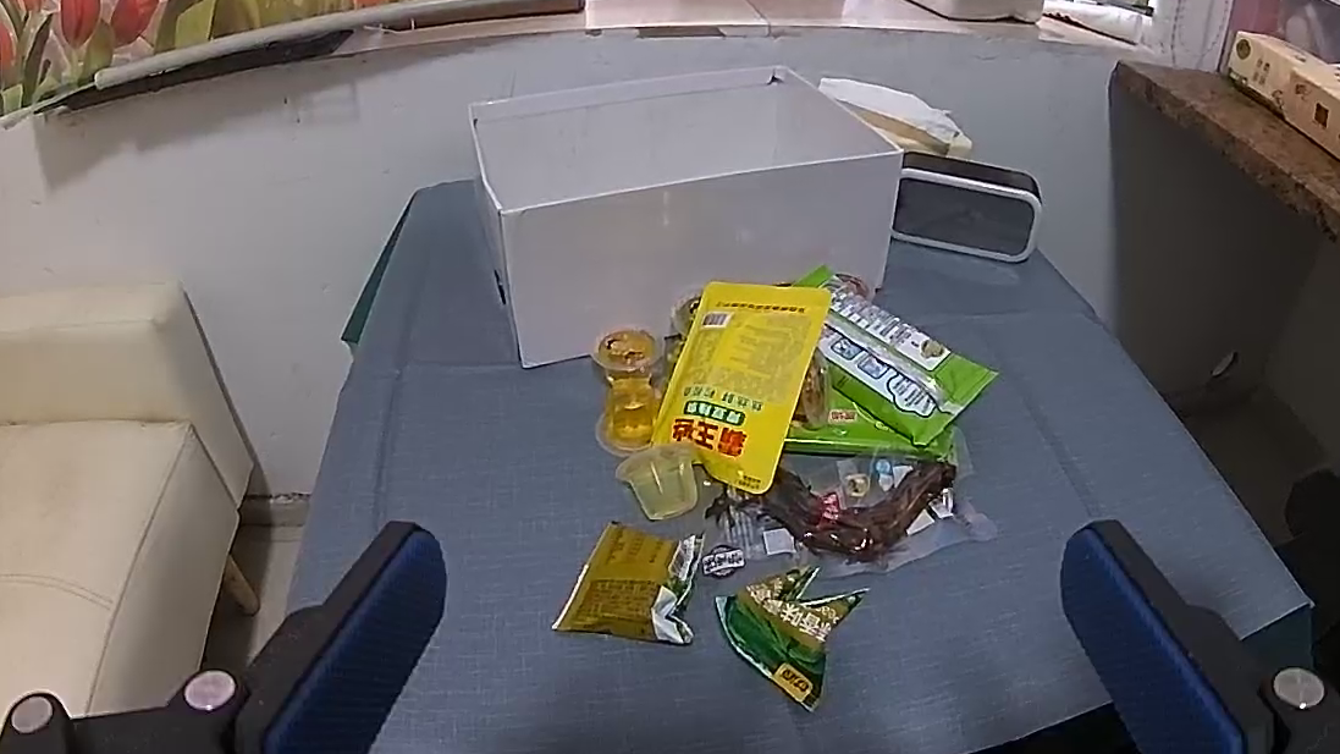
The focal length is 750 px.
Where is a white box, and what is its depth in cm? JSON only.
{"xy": [626, 194], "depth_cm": 44.7}
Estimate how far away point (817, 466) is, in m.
0.434
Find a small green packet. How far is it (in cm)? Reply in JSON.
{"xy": [782, 629], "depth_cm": 31.4}
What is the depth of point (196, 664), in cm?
63.1
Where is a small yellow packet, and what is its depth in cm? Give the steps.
Position in the image: (748, 348)
Edge pixels: (707, 471), (769, 285)
Apparent span = √((769 − 707)² + (471 − 285)²) = 196 px
True span ≈ 11.9 cm
Distance = focal length × true span ÷ apparent span = 750 × 11.9 ÷ 196 = 45.5 cm
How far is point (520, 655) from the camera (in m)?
0.321
